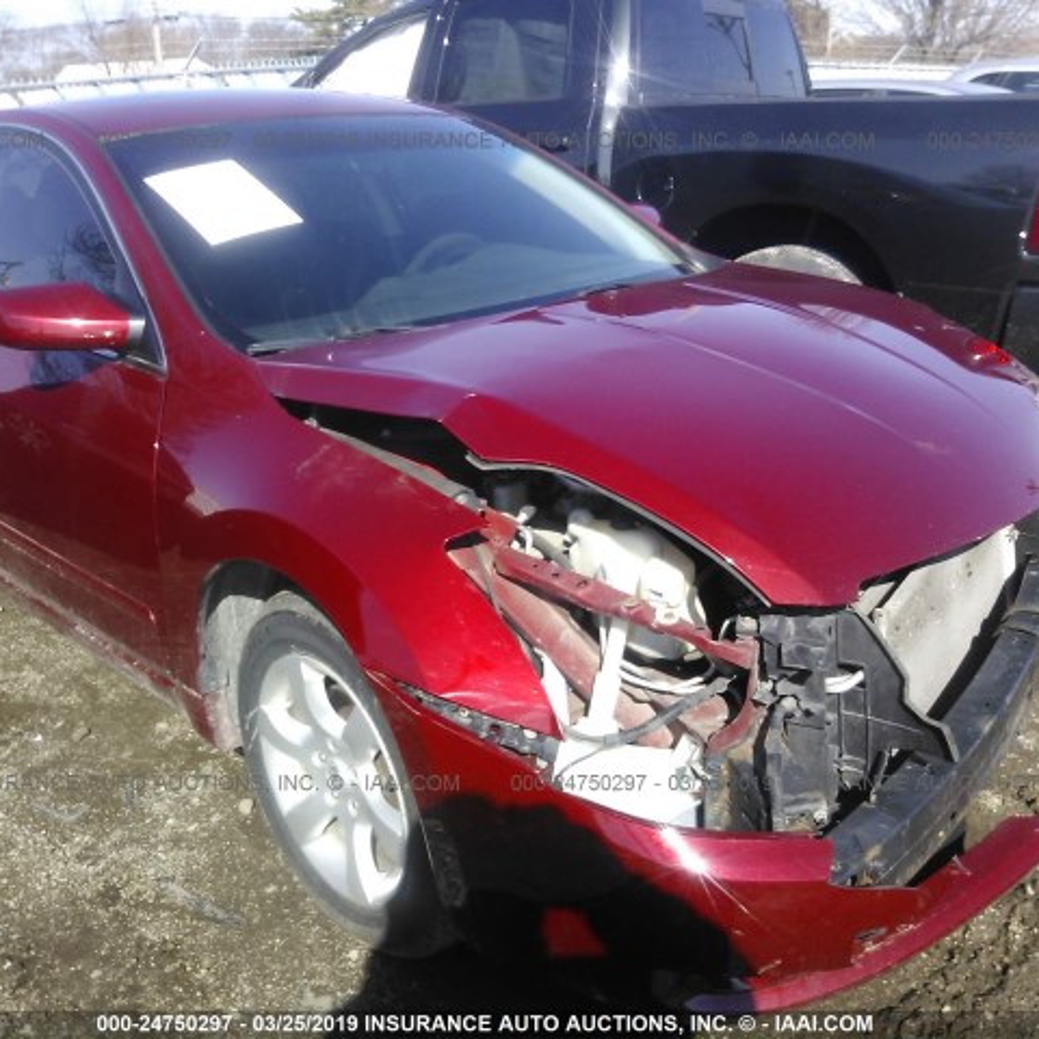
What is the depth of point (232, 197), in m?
2.833
